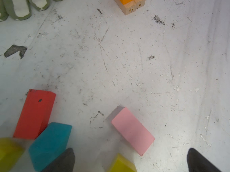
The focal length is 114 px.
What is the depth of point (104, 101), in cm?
17.8
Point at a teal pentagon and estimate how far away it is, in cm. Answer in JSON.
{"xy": [50, 145], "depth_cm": 13.4}
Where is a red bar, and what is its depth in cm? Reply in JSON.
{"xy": [34, 113], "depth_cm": 14.9}
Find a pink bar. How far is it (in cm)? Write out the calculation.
Pixel: (133, 130)
Edge pixels: (113, 110), (148, 148)
Apparent size = √((148 - 113)² + (148 - 110)²) = 52 px
True size ≈ 7.1 cm
Depth = focal length × true size / apparent size = 114 × 7.1 / 52 = 15.6 cm
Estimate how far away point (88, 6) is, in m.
0.220
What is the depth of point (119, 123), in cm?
15.8
